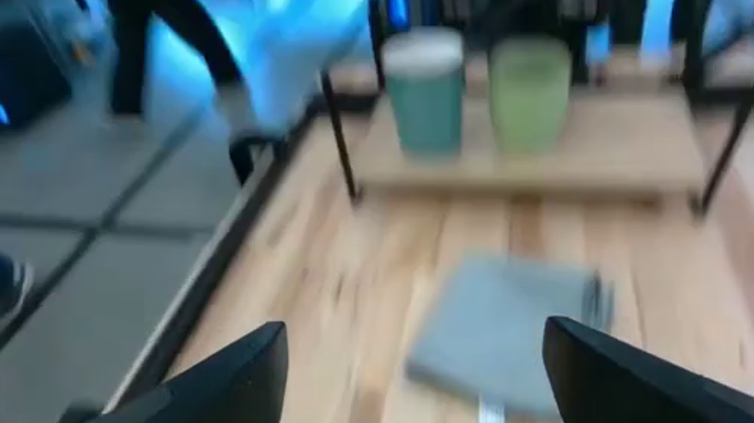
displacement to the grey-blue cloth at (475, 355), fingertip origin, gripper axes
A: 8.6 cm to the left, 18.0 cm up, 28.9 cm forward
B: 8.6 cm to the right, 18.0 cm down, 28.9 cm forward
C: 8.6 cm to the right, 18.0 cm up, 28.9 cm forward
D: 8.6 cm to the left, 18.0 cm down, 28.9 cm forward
B: 8.6 cm to the right, 18.0 cm down, 28.9 cm forward
